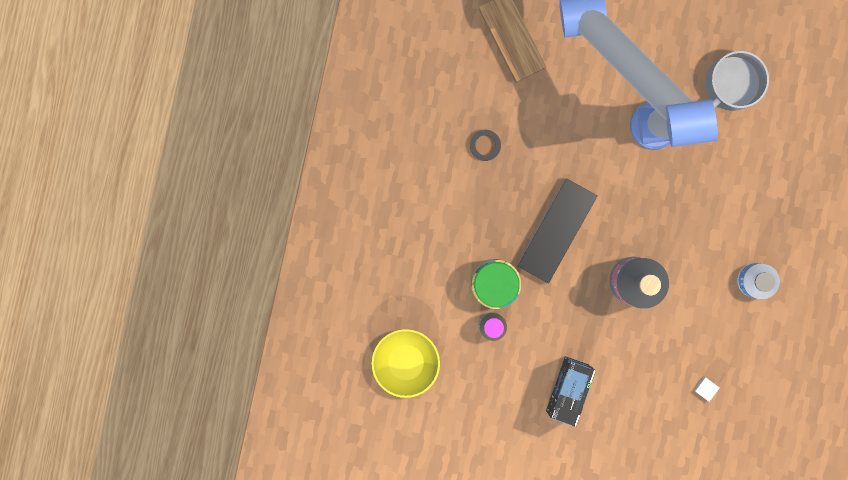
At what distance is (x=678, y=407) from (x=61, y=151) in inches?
50.74

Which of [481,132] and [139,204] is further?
[139,204]

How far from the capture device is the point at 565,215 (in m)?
3.93

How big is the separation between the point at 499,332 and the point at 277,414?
38.4 cm

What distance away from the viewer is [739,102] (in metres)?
3.97

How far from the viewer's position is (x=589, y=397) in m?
3.97

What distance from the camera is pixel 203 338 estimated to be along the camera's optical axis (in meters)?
4.58

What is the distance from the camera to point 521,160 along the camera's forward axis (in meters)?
3.97

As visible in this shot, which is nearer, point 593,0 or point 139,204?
point 593,0

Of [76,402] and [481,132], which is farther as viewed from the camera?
[76,402]

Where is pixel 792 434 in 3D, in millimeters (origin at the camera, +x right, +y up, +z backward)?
(580, -306, -3974)

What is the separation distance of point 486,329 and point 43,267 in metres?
1.06

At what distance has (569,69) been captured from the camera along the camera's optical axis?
3.97 m

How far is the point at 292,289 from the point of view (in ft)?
13.03

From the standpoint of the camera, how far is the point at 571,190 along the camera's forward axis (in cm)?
393.2

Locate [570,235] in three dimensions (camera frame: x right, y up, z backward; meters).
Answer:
(0.228, 0.007, -3.932)

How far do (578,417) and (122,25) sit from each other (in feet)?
4.17

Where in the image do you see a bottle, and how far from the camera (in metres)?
(639, 282), 3.698 metres
